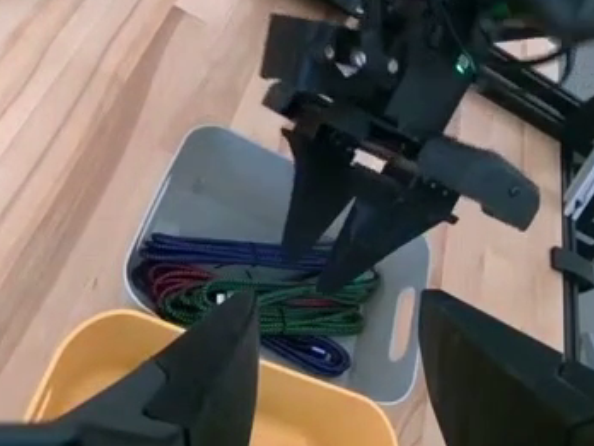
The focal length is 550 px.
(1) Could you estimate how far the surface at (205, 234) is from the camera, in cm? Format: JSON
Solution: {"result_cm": 41.9}
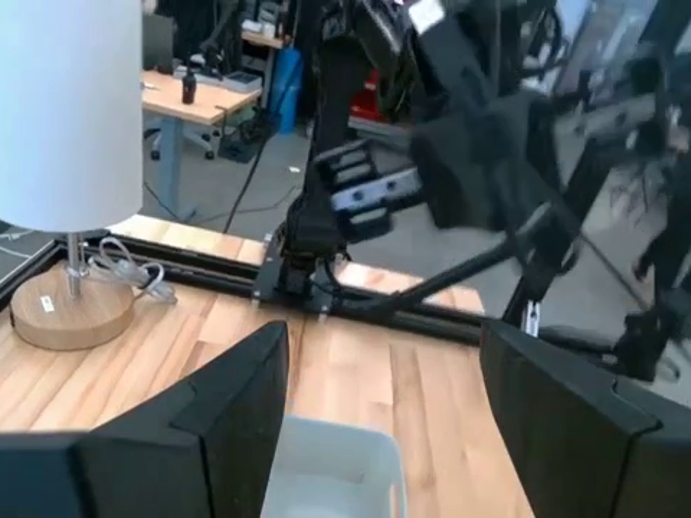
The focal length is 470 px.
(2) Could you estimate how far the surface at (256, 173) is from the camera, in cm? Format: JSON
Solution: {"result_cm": 340.6}
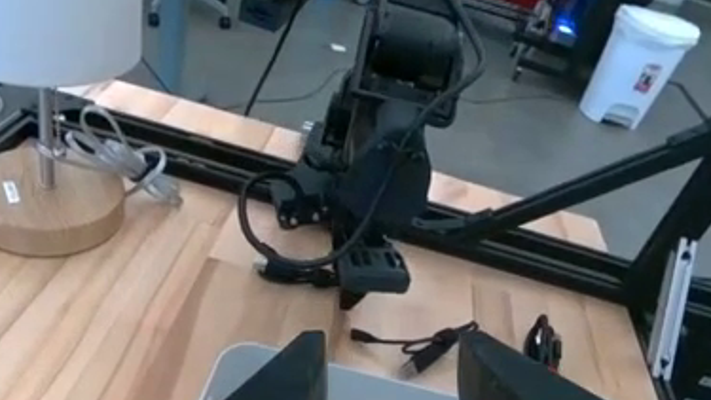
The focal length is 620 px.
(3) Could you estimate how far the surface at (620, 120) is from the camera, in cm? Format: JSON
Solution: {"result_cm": 374.6}
